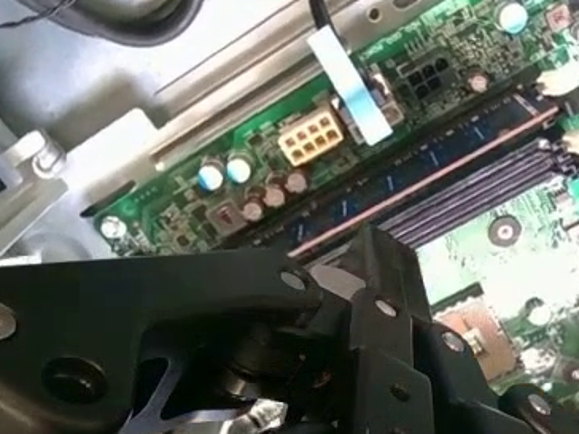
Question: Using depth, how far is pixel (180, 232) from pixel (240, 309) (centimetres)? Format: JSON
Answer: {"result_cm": 13.2}

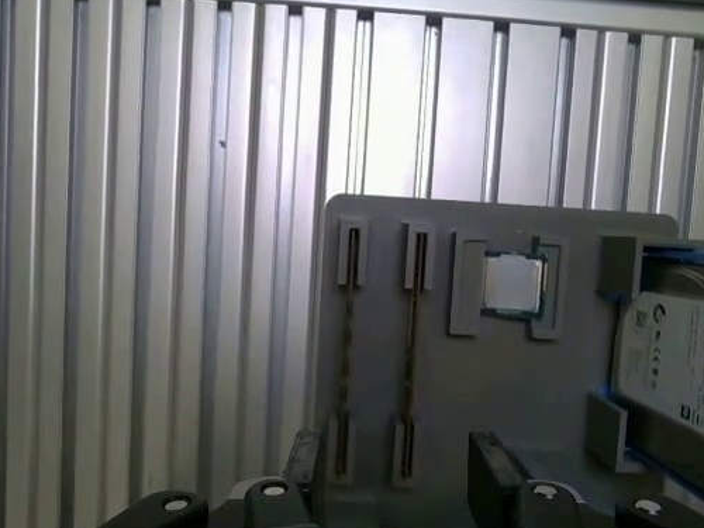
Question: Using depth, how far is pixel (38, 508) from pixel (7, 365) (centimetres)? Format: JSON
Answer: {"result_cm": 8.7}

